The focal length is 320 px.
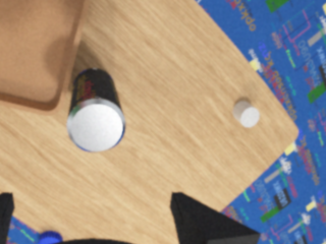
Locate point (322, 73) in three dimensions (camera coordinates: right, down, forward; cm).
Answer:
(26.2, -7.4, 46.6)

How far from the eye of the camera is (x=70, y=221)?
0.464m

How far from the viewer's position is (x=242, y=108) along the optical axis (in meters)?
0.431

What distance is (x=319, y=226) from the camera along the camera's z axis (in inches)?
24.11

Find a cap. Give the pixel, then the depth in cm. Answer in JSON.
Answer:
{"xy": [245, 114], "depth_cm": 42.5}

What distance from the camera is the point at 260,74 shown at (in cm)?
44.0

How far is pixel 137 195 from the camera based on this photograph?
47.0cm

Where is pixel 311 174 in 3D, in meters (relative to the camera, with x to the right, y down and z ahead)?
(0.279, 0.097, 0.542)

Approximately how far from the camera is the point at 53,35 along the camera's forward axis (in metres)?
0.353

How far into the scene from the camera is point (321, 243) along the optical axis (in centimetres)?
64.3

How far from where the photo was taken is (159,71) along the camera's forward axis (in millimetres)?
404

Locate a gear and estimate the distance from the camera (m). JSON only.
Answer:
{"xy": [49, 238], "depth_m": 0.449}

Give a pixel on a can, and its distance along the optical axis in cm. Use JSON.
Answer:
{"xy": [95, 112], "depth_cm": 26.6}
